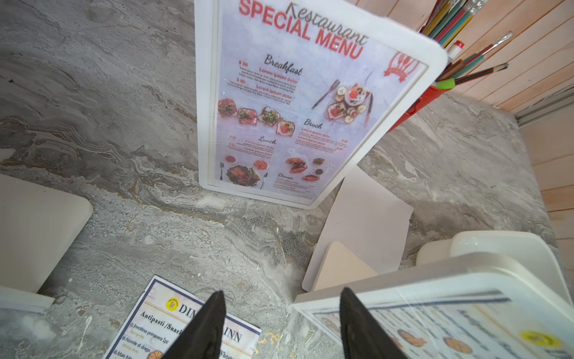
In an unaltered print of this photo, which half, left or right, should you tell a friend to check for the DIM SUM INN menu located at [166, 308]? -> Left
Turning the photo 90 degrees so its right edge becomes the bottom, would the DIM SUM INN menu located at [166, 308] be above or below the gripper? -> Above
